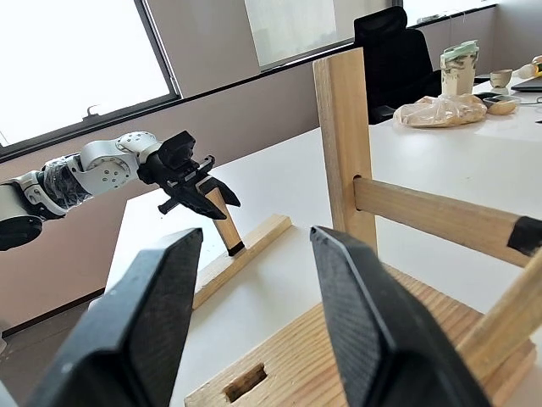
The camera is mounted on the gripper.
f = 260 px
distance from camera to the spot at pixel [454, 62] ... 65.0 cm.
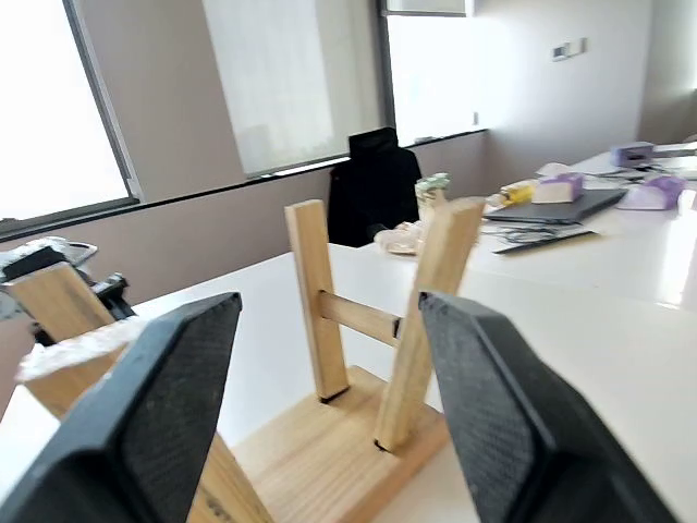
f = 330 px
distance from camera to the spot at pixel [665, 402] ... 24.7 cm.
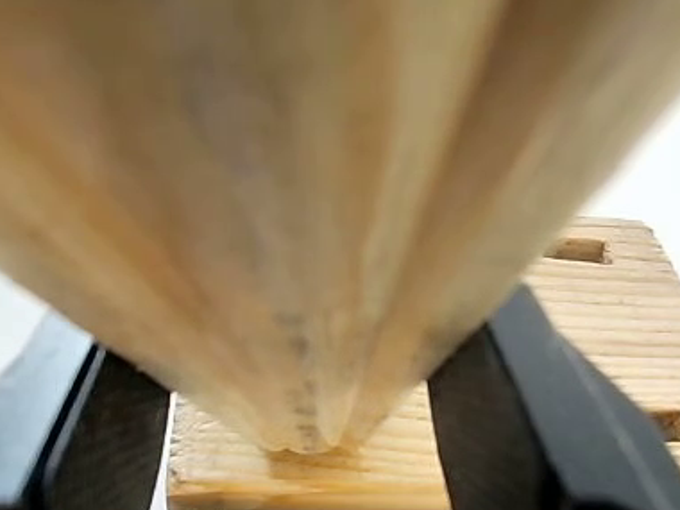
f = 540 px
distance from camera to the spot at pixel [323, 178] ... 4.7 cm.
